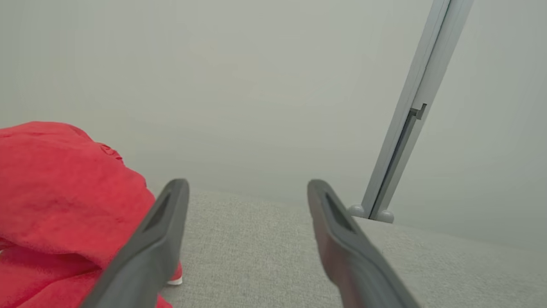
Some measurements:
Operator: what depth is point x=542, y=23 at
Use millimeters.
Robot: I'd estimate 605 mm.
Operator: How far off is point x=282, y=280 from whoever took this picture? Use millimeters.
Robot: Roughly 297 mm from the viewpoint.
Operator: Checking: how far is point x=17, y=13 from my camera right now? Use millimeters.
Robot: 630 mm from the camera.
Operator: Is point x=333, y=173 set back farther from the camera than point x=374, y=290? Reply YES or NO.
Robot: YES
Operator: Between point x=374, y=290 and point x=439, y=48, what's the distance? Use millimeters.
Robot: Somewhere around 683 mm.
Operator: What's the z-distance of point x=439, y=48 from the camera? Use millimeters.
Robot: Point x=439, y=48 sits about 632 mm away.
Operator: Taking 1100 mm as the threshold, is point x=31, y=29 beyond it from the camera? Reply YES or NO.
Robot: NO
